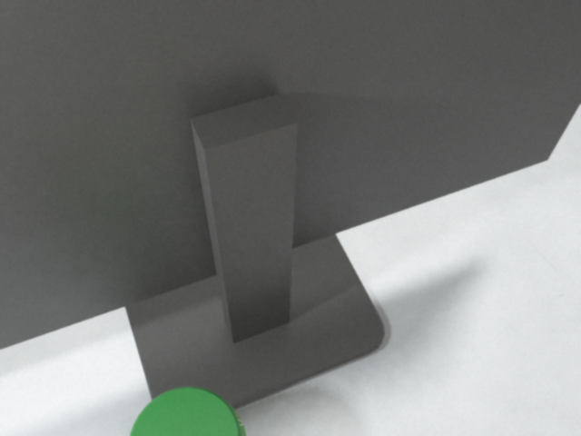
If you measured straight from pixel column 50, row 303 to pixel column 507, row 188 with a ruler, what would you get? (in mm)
About 484 millimeters
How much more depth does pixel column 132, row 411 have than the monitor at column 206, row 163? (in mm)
About 189 millimeters
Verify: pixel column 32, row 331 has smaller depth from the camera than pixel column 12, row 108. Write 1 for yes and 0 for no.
0
